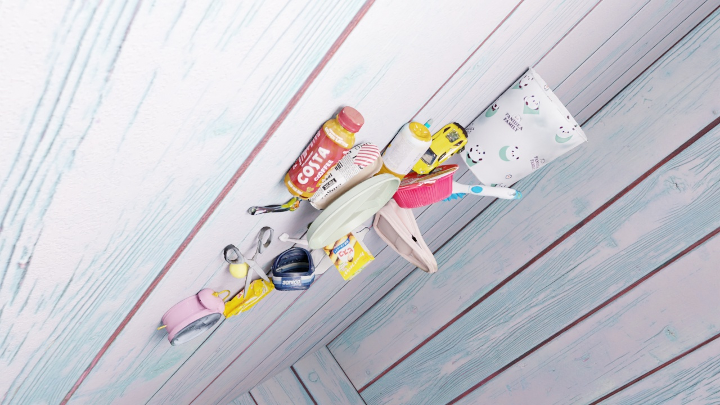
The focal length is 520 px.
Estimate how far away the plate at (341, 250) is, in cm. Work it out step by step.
Edges: (316, 274), (369, 228)
True size ≈ 19.3 cm
Size in the image = √((369 - 316)² + (274 - 228)²) = 70 px
Depth = focal length · true size / size in the image = 520 · 19.3 / 70 = 143.4 cm
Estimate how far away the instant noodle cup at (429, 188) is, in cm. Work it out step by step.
Edges: (393, 195), (453, 180)
True size ≈ 14.8 cm
Size in the image = √((453 - 393)² + (195 - 180)²) = 62 px
Depth = focal length · true size / size in the image = 520 · 14.8 / 62 = 124.1 cm
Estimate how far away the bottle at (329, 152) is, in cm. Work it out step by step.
Edges: (357, 110), (290, 193)
True size ≈ 17.1 cm
Size in the image = √((357 - 290)² + (193 - 110)²) = 107 px
Depth = focal length · true size / size in the image = 520 · 17.1 / 107 = 83.1 cm
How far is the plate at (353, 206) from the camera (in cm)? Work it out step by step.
Edges: (307, 244), (398, 178)
True size ≈ 22.7 cm
Size in the image = √((398 - 307)² + (244 - 178)²) = 112 px
Depth = focal length · true size / size in the image = 520 · 22.7 / 112 = 105.4 cm
